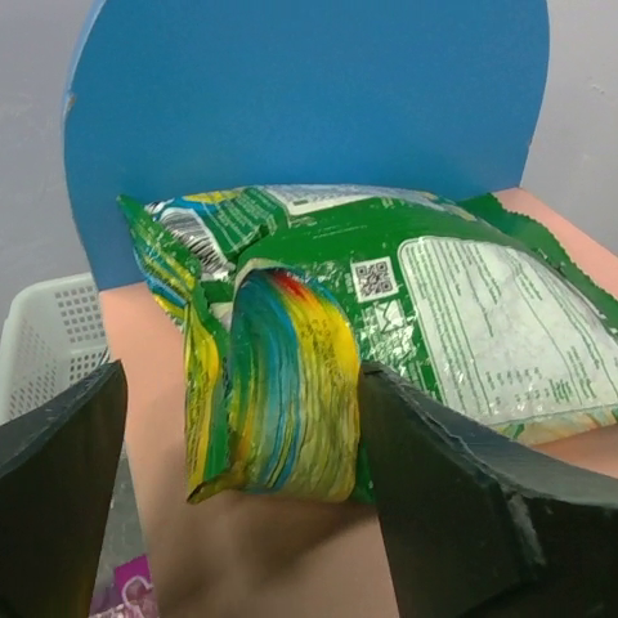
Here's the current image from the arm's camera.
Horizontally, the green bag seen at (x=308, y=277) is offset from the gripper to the right.
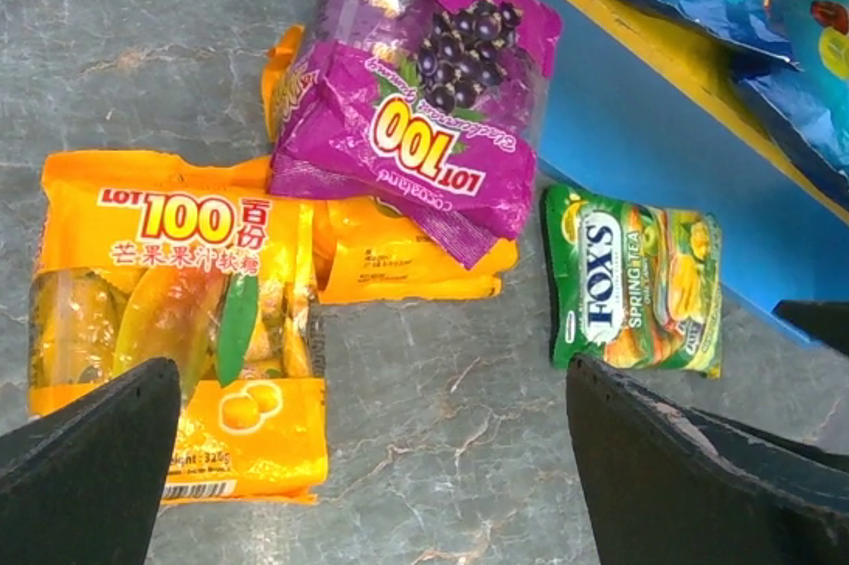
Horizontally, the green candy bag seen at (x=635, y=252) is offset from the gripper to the right.
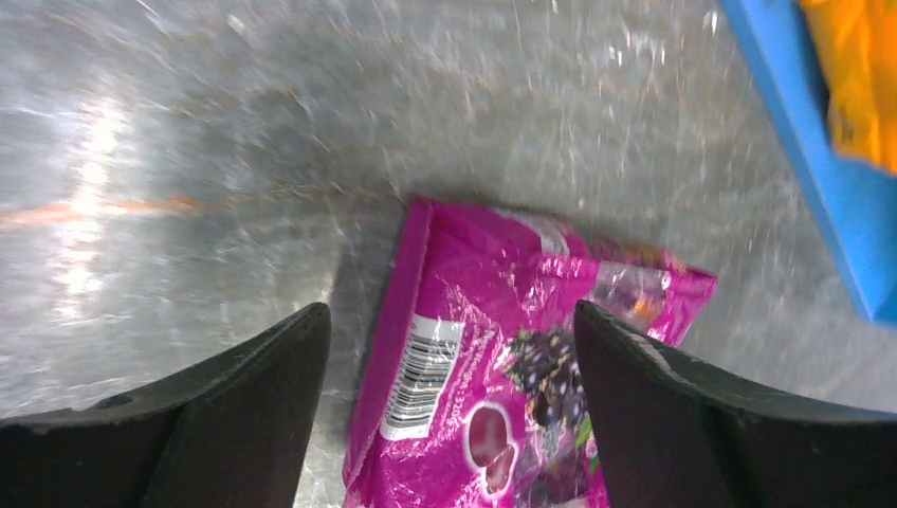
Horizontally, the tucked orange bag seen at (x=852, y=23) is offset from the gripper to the right.
